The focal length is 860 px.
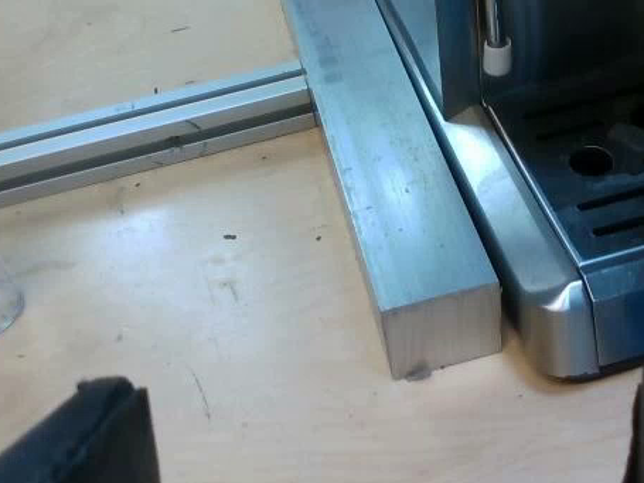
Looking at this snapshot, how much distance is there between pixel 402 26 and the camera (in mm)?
480

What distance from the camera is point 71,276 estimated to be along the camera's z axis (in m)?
0.463

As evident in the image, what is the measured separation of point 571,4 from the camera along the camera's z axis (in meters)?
0.387

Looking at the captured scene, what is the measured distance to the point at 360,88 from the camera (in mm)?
447

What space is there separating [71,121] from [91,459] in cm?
43.9

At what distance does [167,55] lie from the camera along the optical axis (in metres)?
0.587

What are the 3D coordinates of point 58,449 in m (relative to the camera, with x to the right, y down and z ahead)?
(-0.028, 0.023, 0.096)

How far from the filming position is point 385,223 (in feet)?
1.244

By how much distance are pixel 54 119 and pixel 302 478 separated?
1.016 ft

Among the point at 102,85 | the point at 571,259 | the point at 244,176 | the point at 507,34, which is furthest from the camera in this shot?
the point at 102,85

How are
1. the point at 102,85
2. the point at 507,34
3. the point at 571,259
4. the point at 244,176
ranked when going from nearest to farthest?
1. the point at 571,259
2. the point at 507,34
3. the point at 244,176
4. the point at 102,85

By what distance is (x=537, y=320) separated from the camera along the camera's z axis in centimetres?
34.0

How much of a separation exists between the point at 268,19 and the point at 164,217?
19.0 centimetres

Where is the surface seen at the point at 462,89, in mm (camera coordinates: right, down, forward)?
(67, -73, 409)

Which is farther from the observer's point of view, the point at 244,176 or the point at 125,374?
the point at 244,176

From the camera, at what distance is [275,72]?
1.663 feet

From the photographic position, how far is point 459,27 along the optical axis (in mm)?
385

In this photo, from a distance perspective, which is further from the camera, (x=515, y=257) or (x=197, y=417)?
(x=197, y=417)

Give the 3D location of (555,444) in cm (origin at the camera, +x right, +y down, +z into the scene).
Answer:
(9.6, 8.4, 35.0)

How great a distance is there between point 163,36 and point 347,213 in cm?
26.4

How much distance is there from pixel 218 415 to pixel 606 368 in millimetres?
172

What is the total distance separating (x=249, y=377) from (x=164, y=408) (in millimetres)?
40

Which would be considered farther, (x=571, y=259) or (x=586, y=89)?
(x=586, y=89)
